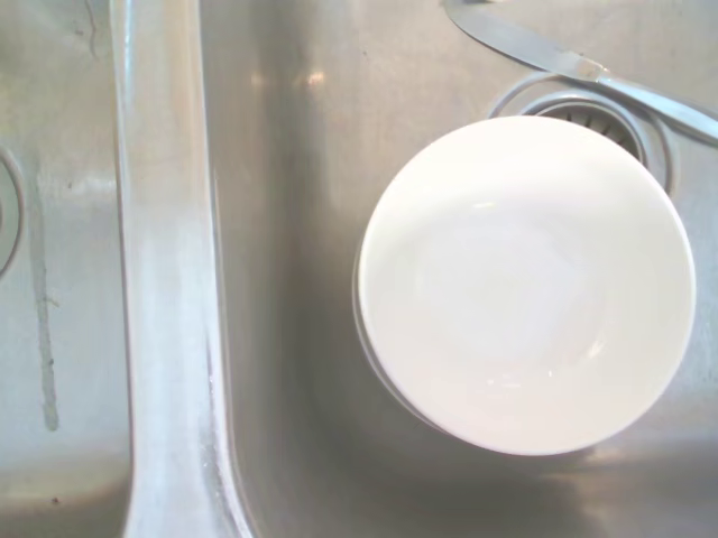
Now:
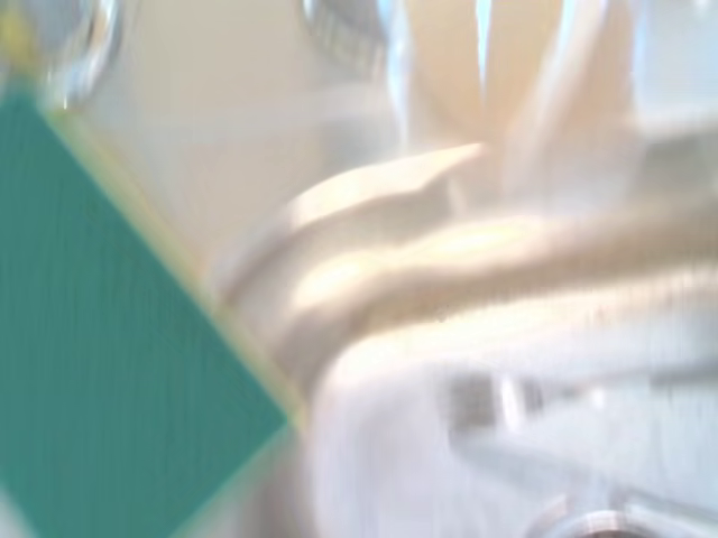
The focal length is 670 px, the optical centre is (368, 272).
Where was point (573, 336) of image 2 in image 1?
out of view
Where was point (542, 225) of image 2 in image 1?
out of view
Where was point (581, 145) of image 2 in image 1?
out of view
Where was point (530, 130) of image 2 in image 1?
out of view
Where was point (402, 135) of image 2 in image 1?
out of view
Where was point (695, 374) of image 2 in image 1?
out of view
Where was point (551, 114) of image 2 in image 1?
out of view
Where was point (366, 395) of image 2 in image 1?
out of view
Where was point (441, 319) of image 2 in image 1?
out of view
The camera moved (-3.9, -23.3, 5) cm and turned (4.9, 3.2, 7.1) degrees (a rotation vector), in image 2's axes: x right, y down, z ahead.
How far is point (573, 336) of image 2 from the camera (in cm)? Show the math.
Same point in image 1: out of view, so can't triangulate
Depth by eye ≈ 40.7 cm
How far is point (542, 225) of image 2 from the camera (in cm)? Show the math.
Same point in image 1: out of view, so can't triangulate
Depth by eye ≈ 41.4 cm
